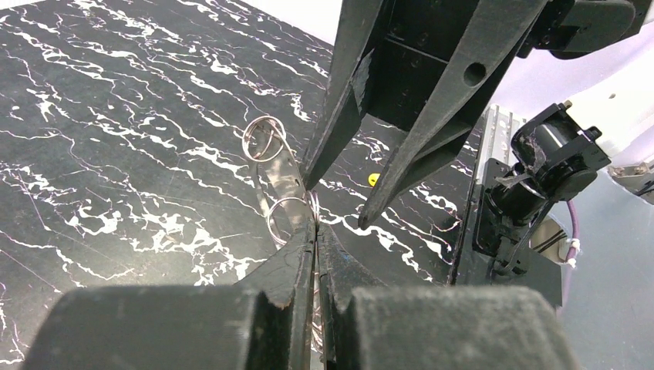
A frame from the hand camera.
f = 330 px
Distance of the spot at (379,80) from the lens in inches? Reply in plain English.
The range from the camera to the spot at (379,80) is 7.4 inches.

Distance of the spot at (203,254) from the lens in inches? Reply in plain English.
The range from the camera to the spot at (203,254) is 12.2 inches.

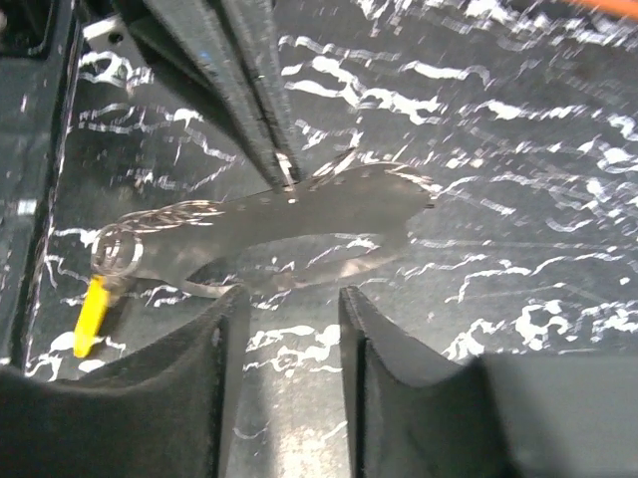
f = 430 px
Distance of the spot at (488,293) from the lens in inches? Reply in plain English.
The range from the camera to the spot at (488,293) is 12.2 inches.

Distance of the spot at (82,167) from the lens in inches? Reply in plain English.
The range from the camera to the spot at (82,167) is 11.0 inches.

